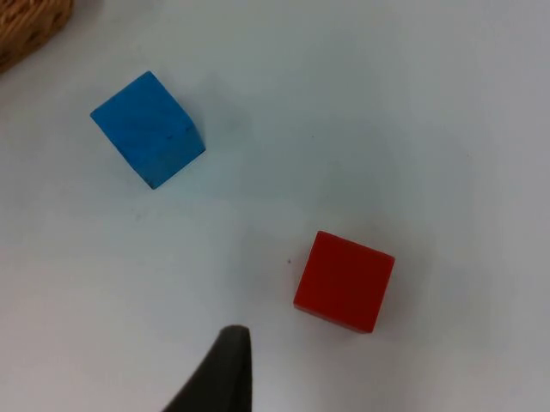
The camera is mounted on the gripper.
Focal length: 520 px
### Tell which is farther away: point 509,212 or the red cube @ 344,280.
point 509,212

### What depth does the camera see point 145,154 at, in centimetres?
33.6

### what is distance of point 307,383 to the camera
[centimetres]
34.3

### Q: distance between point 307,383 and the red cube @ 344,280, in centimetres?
8.1

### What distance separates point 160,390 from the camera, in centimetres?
34.7

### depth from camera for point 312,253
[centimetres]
31.4

